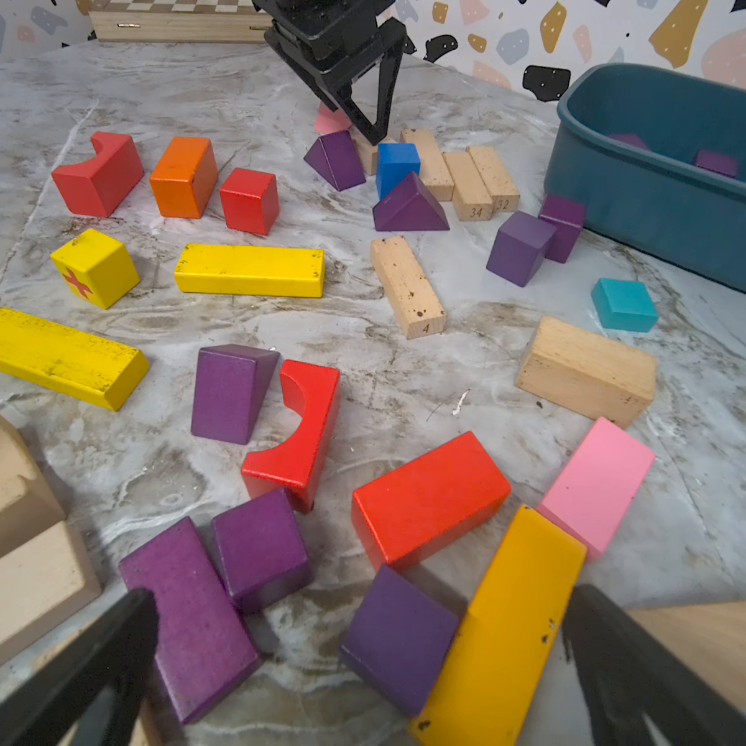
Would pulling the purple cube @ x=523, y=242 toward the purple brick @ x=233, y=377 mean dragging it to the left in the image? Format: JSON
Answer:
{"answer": "yes"}
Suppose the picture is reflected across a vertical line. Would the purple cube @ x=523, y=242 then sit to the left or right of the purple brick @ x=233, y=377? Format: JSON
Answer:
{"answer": "left"}
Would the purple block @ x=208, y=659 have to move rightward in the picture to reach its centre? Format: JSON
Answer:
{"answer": "yes"}
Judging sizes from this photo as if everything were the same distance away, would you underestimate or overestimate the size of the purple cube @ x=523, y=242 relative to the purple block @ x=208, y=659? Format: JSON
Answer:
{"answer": "underestimate"}
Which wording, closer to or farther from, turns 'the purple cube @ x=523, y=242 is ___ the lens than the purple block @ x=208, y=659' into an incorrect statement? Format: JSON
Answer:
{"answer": "closer to"}
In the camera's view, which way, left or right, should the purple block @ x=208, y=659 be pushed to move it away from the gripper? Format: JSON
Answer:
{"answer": "left"}
